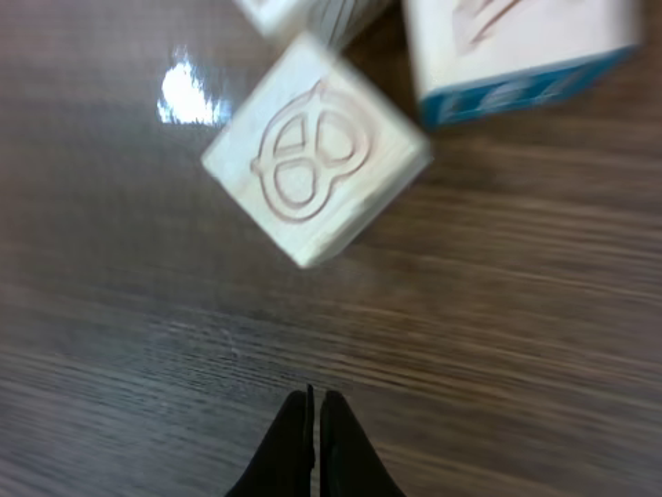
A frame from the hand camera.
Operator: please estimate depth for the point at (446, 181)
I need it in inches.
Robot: 3.9 inches
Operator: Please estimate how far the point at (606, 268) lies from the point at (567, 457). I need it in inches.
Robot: 1.7 inches
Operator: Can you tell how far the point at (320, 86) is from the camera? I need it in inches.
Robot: 2.8 inches
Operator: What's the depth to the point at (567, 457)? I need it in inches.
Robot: 3.9 inches
